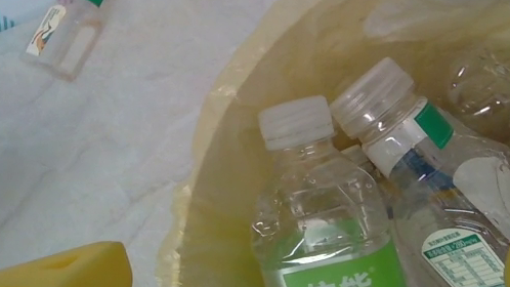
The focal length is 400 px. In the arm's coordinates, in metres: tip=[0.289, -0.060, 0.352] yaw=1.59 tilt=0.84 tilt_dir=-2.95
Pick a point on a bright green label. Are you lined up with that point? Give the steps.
Bright green label: at (330, 271)
Where the gripper would land, going straight down: (349, 262)
Offset right in the picture ~ -0.008 m
Offset up in the picture ~ -0.003 m
Picture right, in the arm's axes = (cos(yaw), sin(yaw)) = (cos(1.59), sin(1.59)) = (-0.019, 1.000)
Picture up, in the arm's axes = (-sin(yaw), cos(yaw)) = (-1.000, -0.019)
Move = offset right * picture right + offset up * picture up = -0.008 * (-0.019, 1.000) + (-0.003) * (-1.000, -0.019) = (0.003, -0.008) m
New position = tip + move = (0.289, -0.060) + (0.003, -0.008) = (0.292, -0.068) m
Length of the move = sqrt(0.003**2 + (-0.008)**2) = 0.009 m
Lined up (within 0.02 m)? 0.009 < 0.02, so yes
